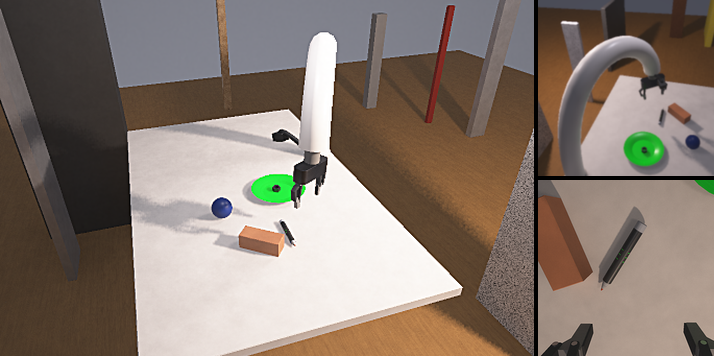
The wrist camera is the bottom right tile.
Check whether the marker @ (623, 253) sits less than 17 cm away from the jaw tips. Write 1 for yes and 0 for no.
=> 1
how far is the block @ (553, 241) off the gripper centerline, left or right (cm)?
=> Left by 10.9 cm
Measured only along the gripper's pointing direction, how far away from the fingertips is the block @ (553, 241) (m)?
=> About 0.086 m
